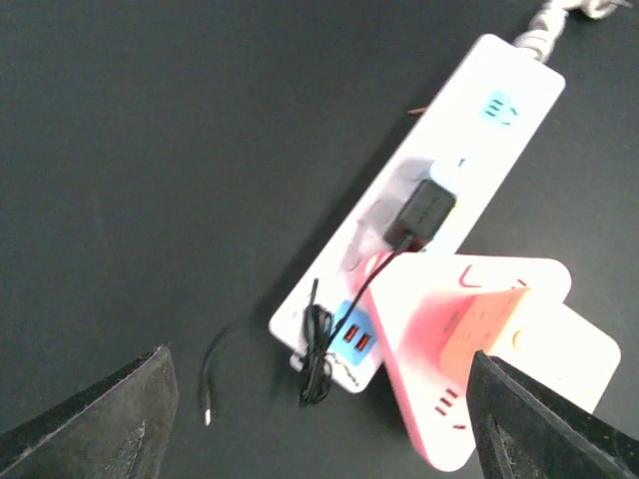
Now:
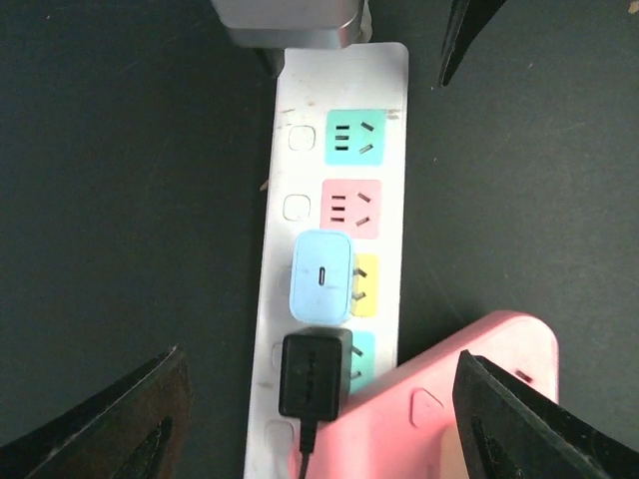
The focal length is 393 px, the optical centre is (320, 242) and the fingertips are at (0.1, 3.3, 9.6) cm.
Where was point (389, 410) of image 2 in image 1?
[449, 267]
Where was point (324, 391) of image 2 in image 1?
[430, 224]
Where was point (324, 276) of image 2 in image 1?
[462, 163]
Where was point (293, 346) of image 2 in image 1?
[427, 186]
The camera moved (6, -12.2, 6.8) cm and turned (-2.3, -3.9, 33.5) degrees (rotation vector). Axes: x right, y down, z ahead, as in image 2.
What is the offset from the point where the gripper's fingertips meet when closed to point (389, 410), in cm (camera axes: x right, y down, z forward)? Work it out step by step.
In image 1: (449, 267)
Lens distortion: small
Without the rotation = (449, 267) rotated by (2.3, 3.9, -33.5) degrees = (466, 167)
Parallax in y = 167 − 410 = -243 px
Pixels from centre = 167 − 242 = -75 px
Depth = (focal length × move down − pixels from centre × move ahead) / parallax = (393 × (-12.2) − (-75) × 6.8) / (-243) = (-4794.6 − (-510)) / (-243) = -4284.6 / (-243) = 17.6 cm
Right of the camera = (x − centre x) × depth / focal length = (389 − 320) × 17.6 / 393 = 3.1 cm
Down from the camera = (y − centre y) × depth / focal length = (410 − 242) × 17.6 / 393 = 7.5 cm
Offset = (right, down, depth) − fingertips = (3.1, 7.5, 17.6) − (0.1, 3.3, 9.6) = (3.0, 4.2, 8.0) cm
If I closed now, would that point be between the fingertips? no
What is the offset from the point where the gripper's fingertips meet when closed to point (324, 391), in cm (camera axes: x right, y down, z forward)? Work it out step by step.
In image 1: (430, 224)
Lens distortion: small
Without the rotation = (430, 224) rotated by (2.3, 3.9, -33.5) degrees = (425, 142)
Parallax in y = 142 − 391 = -249 px
Pixels from centre = 142 − 242 = -100 px
Depth = (focal length × move down − pixels from centre × move ahead) / parallax = (393 × (-12.2) − (-100) × 6.8) / (-249) = (-4794.6 − (-680)) / (-249) = -4114.6 / (-249) = 16.5 cm
Right of the camera = (x − centre x) × depth / focal length = (324 − 320) × 16.5 / 393 = 0.2 cm
Down from the camera = (y − centre y) × depth / focal length = (391 − 242) × 16.5 / 393 = 6.3 cm
Offset = (right, down, depth) − fingertips = (0.2, 6.3, 16.5) − (0.1, 3.3, 9.6) = (0.1, 3.0, 6.9) cm
If I closed now, would that point be between the fingertips? no
